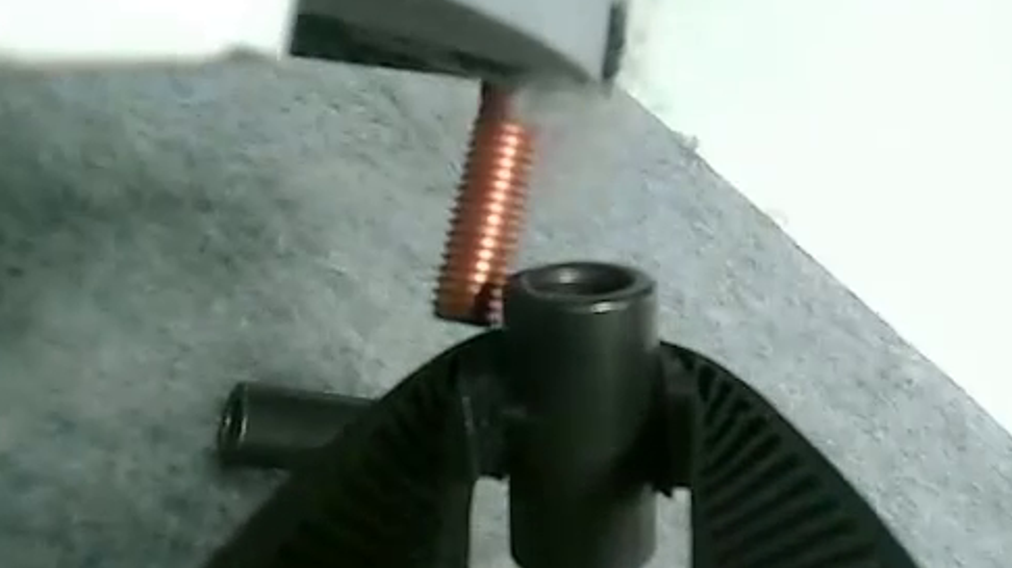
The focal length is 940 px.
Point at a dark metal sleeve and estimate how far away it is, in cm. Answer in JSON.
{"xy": [579, 367], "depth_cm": 10.7}
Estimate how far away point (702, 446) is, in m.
0.10
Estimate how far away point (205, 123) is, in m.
0.28
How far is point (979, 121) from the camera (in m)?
0.41
